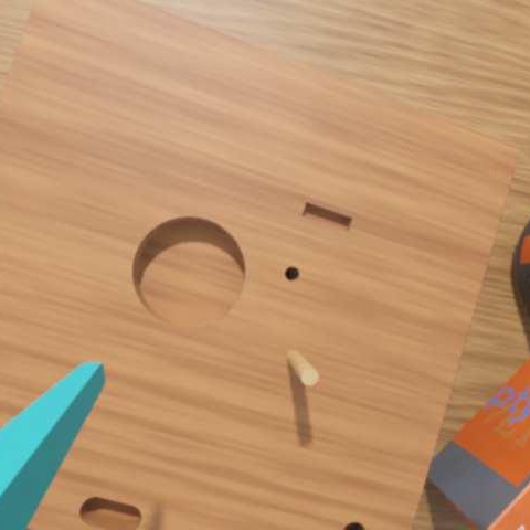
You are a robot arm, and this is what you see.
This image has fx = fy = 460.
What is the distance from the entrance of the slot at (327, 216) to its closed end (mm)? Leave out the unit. 5
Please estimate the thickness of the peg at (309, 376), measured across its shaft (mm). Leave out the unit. 6
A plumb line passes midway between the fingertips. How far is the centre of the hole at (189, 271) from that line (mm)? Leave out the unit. 46
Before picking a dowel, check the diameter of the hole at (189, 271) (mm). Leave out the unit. 44
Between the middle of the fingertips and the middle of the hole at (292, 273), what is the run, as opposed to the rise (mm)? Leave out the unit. 25
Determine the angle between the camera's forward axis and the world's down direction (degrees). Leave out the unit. 5
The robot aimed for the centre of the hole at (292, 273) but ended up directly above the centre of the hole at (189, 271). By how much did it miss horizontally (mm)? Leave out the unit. 41
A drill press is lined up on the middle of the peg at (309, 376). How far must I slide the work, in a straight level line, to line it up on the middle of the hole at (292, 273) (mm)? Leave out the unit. 34
